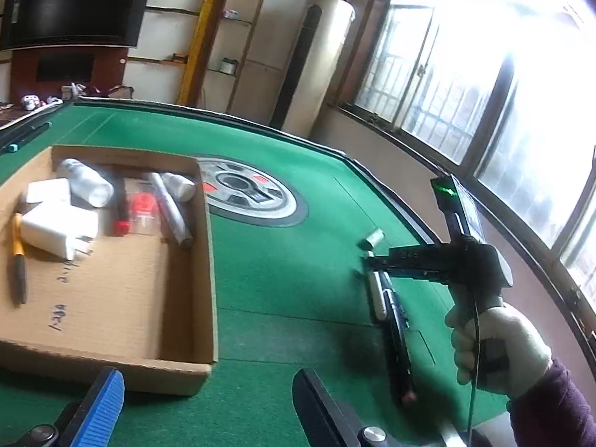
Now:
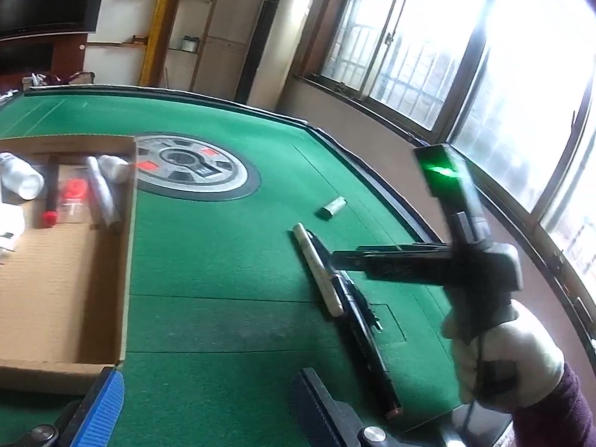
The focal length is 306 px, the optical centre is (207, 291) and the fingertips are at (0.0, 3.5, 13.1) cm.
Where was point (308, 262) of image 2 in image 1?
[355, 289]
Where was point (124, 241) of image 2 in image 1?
[201, 255]
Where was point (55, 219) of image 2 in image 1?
[128, 229]
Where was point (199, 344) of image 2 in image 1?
[265, 355]
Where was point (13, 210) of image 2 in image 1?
[89, 215]
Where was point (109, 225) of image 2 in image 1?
[180, 241]
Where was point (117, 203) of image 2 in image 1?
[187, 221]
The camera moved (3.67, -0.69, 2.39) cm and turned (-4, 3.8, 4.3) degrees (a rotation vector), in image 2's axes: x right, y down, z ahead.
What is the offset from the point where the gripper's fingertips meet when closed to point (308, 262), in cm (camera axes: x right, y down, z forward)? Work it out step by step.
In image 1: (355, 289)
Lens distortion: too large to triangulate
Depth ~ 29.3 cm
Right of the camera ~ 10.1 cm
Down from the camera ~ -2.9 cm
Offset = (right, down, depth) - fingertips = (10.1, -2.9, 29.3) - (0.0, 3.5, 13.1) = (10.1, -6.4, 16.2) cm
If I closed now, would that point be between the fingertips? no
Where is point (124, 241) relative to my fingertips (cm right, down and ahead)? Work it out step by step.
In image 1: (201, 255)
Lens distortion: small
With the camera's turn undone = (201, 255) rotated by (4, -3.8, -4.3) degrees = (177, 234)
Disparity in x = 177 - 124 = 53 px
Pixels from centre = 177 - 207 = -30 px
Depth = (focal length * move right - pixels from centre * move ahead) / disparity = (306 * 3.67 - (-30) * 2.39) / 53 = (1123.02 - (-71.7)) / 53 = 1194.72 / 53 = 22.5 cm
Right of the camera ~ -6.3 cm
Down from the camera ~ -3.8 cm
Offset = (right, down, depth) - fingertips = (-6.3, -3.8, 22.5) - (0.0, 3.5, 13.1) = (-6.3, -7.3, 9.4) cm
If I closed now, would that point be between the fingertips? no
